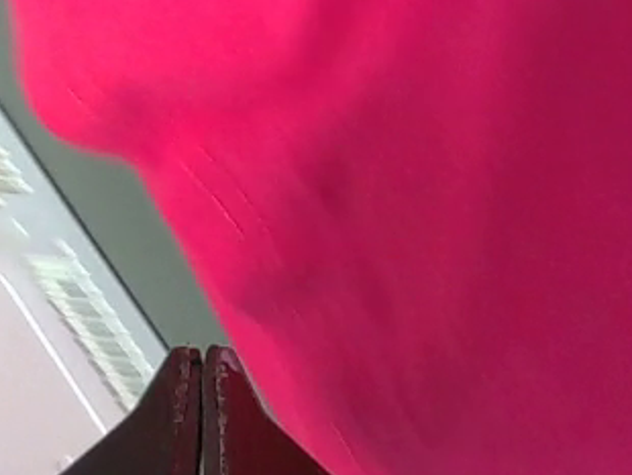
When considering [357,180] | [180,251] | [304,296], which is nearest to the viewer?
[357,180]

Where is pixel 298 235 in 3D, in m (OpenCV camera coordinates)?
(-0.004, 0.000, 0.146)

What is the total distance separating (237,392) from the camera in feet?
0.376

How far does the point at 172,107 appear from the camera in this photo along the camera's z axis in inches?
5.81

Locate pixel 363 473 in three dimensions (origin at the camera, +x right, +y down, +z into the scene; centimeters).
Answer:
(0.9, 4.7, 16.1)

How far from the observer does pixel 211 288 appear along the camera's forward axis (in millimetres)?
173

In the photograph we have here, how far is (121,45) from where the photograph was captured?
0.481 ft

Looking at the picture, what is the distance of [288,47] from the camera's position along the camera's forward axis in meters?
0.125

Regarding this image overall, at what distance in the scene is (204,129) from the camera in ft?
0.491

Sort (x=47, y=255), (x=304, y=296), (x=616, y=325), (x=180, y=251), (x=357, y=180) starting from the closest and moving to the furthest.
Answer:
(x=616, y=325) → (x=357, y=180) → (x=304, y=296) → (x=180, y=251) → (x=47, y=255)

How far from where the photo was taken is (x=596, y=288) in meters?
0.108

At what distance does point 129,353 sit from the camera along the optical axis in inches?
7.98

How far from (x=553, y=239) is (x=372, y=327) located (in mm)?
42

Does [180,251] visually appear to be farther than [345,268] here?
Yes

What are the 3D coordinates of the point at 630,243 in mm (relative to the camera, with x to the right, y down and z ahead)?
(37, 1, 102)

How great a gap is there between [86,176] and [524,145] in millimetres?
127

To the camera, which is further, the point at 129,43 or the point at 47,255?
the point at 47,255

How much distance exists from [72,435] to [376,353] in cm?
8.6

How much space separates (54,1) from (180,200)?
0.048 meters

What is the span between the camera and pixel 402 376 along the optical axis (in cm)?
14.1

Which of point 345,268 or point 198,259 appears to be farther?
point 198,259

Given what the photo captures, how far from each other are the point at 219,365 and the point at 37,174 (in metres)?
0.113

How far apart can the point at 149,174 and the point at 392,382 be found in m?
0.068
